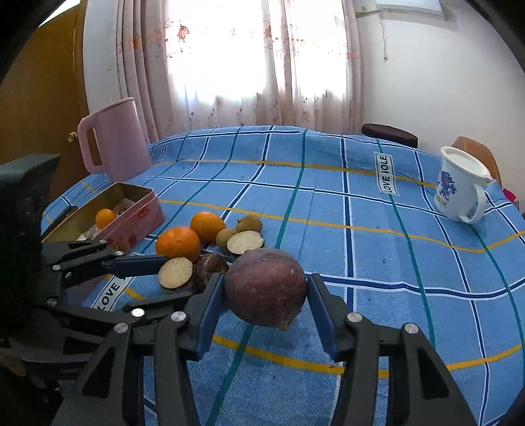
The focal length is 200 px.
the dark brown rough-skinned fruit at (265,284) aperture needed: 4.6 cm
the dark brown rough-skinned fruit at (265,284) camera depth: 9.8 cm
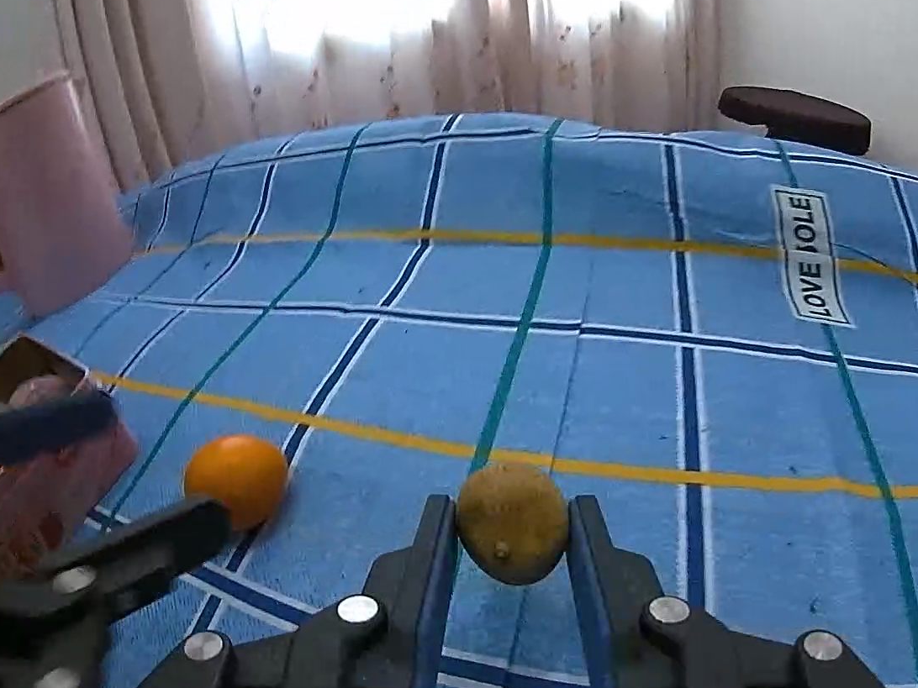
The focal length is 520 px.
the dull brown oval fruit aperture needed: 2.4 cm
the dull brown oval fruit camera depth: 10.8 cm
